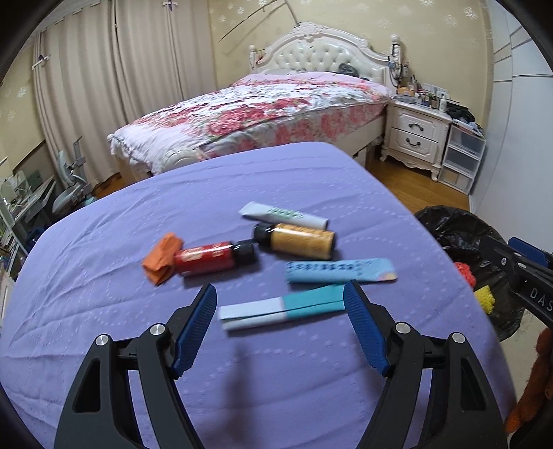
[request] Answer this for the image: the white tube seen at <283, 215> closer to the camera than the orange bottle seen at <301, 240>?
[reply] No.
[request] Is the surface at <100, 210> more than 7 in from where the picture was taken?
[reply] Yes.
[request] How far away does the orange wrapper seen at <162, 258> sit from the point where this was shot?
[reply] Its depth is about 0.175 m.
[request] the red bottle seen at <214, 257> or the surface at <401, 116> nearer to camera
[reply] Should be the red bottle seen at <214, 257>.
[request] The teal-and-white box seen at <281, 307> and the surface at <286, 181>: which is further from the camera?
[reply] Looks like the surface at <286, 181>.
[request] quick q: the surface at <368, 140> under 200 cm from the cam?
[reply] Yes.
